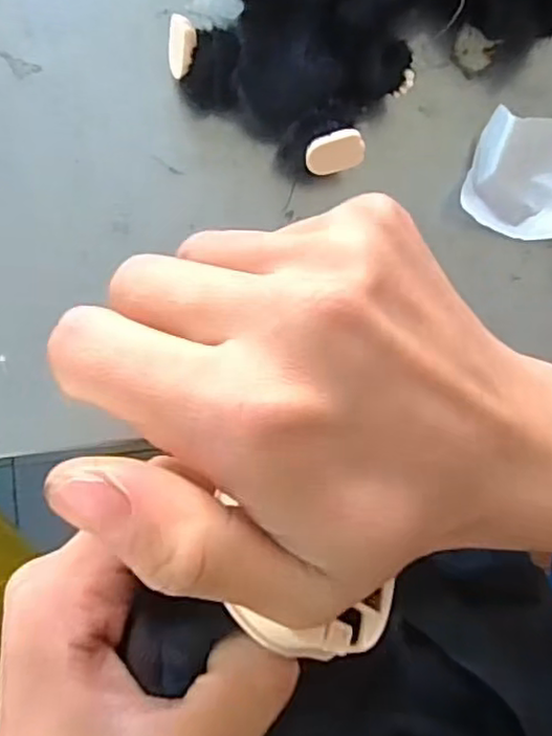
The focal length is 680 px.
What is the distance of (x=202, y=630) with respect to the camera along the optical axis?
0.183 metres

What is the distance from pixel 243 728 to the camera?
17.6 cm

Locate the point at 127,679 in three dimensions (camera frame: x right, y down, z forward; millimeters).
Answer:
(-39, 81, 187)

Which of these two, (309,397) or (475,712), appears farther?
(475,712)

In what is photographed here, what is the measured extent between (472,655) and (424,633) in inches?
1.15

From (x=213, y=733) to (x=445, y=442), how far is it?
3.58 inches

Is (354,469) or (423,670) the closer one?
(354,469)

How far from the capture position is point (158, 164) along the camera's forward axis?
30.6cm

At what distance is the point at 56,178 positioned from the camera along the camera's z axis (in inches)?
11.87

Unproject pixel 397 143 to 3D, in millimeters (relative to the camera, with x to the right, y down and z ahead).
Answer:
(59, -109, 322)

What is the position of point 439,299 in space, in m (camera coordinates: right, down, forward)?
(0.040, -0.017, 0.167)

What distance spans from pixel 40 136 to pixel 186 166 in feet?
0.218

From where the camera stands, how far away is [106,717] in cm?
18.0

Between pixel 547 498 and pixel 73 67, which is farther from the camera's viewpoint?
pixel 73 67

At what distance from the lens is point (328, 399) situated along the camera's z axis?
5.39 inches

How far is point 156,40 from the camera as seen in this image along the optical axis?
0.302 meters

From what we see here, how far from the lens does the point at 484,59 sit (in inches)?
12.61

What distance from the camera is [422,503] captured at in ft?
0.521

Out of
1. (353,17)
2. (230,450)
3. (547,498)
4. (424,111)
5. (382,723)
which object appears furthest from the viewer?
(382,723)

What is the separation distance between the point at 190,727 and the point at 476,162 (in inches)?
10.21

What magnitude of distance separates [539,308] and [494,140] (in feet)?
0.273

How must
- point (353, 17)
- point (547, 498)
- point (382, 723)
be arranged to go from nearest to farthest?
point (547, 498) < point (353, 17) < point (382, 723)
